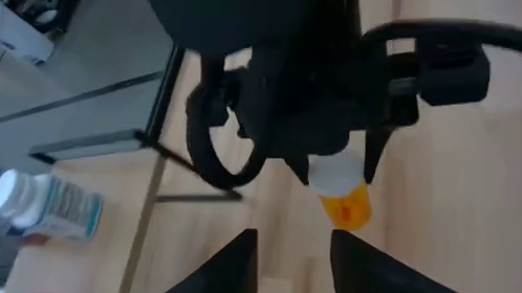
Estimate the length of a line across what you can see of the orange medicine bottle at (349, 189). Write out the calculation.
Actual span ≈ 3.7 cm
Endpoints: (318, 195), (366, 187)
Span in the image = √((366 - 318)² + (195 - 187)²) = 49 px
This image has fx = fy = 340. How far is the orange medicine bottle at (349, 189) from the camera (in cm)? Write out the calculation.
Depth = focal length × actual span / span in the image = 340 × 3.7 / 49 = 25.7 cm
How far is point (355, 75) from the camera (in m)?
0.15
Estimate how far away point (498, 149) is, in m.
0.32
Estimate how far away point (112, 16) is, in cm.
308.3
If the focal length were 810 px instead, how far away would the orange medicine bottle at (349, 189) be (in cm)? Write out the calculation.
Depth = focal length × actual span / span in the image = 810 × 3.7 / 49 = 61.2 cm
